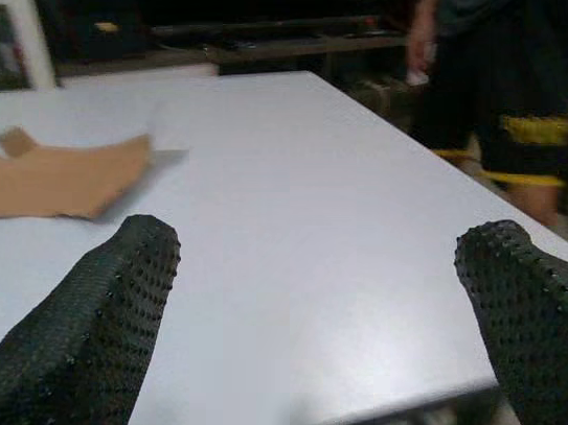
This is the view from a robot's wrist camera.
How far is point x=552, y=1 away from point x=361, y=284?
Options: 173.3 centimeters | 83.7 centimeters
83.7 centimeters
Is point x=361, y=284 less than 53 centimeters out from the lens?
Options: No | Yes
Yes
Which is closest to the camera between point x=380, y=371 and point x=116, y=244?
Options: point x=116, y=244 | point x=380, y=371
point x=116, y=244
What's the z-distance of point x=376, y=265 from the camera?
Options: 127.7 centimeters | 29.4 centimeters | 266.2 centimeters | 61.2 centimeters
29.4 centimeters
